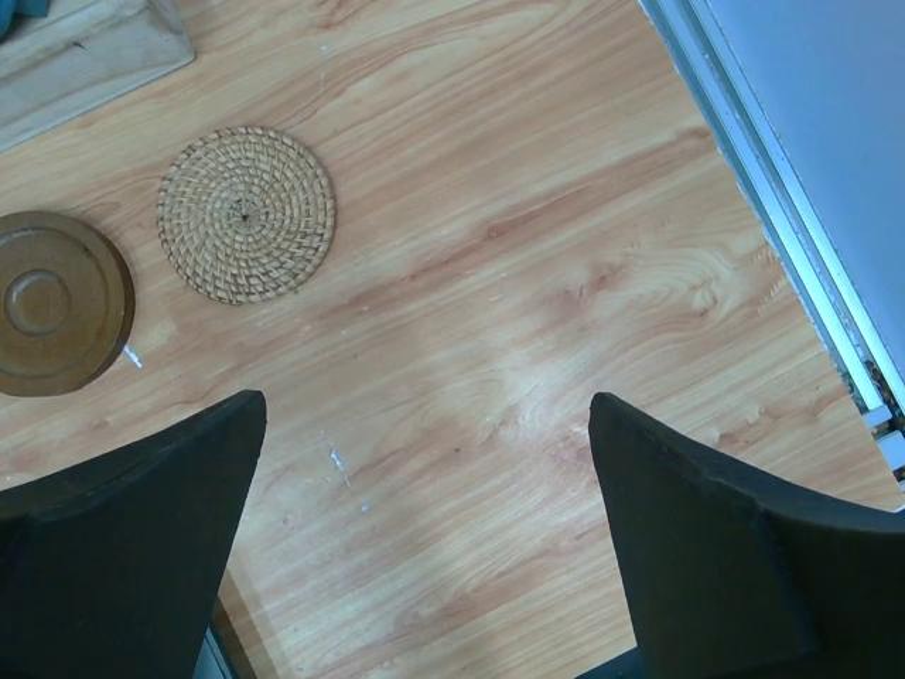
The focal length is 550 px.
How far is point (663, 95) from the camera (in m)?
0.332
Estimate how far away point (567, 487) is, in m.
0.324
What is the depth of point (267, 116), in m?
0.332
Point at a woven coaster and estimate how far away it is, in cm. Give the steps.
Position in the image: (246, 205)
Edge pixels: (157, 215), (334, 215)
Size in pixels = 334 - 157 = 177 px
True size ≈ 10.6 cm
Depth = focal length · true size / size in pixels = 550 · 10.6 / 177 = 32.9 cm
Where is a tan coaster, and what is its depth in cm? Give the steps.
Position in the image: (67, 293)
Edge pixels: (67, 218), (67, 391)
Size in pixels = 391 - 218 = 173 px
True size ≈ 10.2 cm
Depth = focal length · true size / size in pixels = 550 · 10.2 / 173 = 32.4 cm
